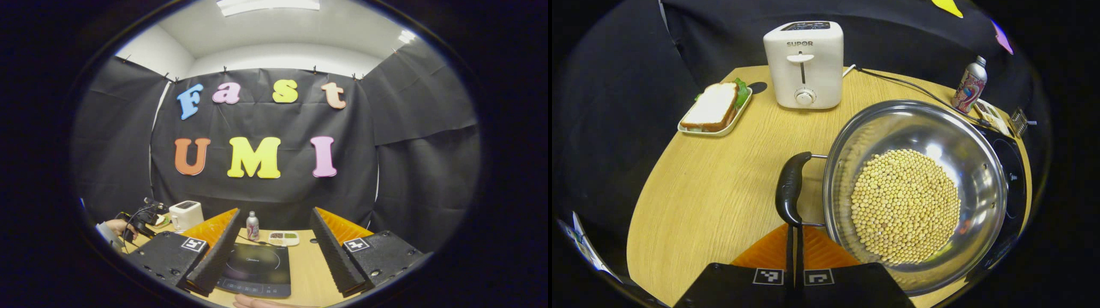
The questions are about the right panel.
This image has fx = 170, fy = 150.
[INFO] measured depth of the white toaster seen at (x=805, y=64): 209 millimeters.
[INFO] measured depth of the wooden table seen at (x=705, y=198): 187 millimeters.
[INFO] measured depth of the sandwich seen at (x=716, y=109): 240 millimeters.
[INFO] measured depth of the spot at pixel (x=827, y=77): 234 millimeters.
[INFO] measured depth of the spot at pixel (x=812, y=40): 177 millimeters.
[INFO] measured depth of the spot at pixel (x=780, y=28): 211 millimeters.
